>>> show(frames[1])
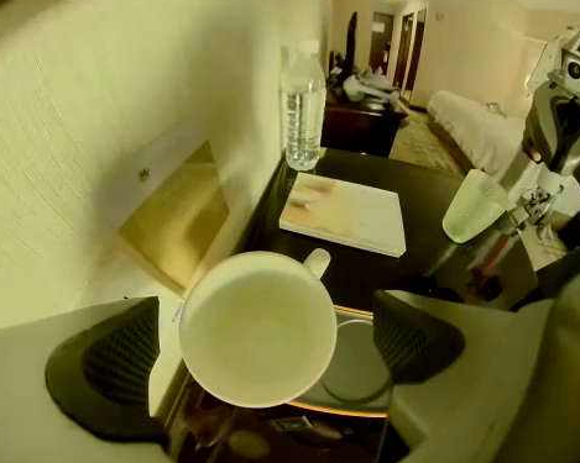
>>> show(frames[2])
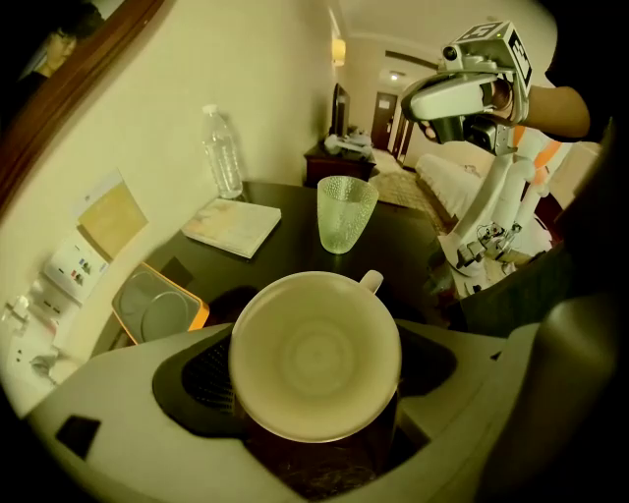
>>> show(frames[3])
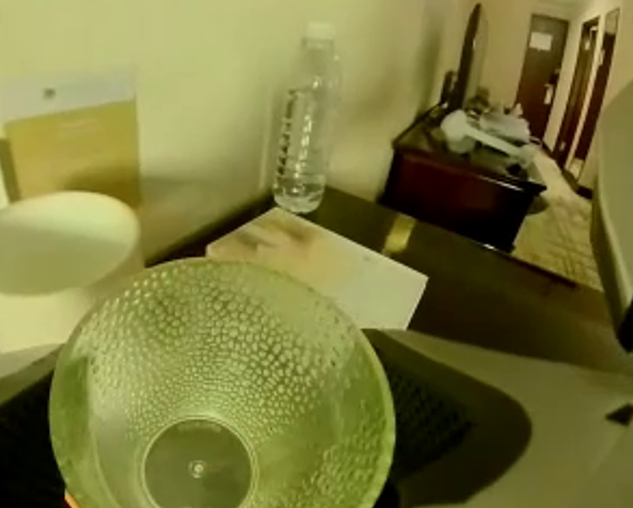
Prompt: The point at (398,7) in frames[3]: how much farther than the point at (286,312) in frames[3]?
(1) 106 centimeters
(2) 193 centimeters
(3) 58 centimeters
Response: (3) 58 centimeters

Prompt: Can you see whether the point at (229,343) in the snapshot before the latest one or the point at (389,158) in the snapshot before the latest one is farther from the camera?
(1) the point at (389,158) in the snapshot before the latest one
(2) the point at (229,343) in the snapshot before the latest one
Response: (1) the point at (389,158) in the snapshot before the latest one

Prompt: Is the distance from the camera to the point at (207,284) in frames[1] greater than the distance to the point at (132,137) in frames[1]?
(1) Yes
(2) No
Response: (1) Yes

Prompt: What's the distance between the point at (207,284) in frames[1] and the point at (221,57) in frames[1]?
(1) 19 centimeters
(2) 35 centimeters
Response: (1) 19 centimeters

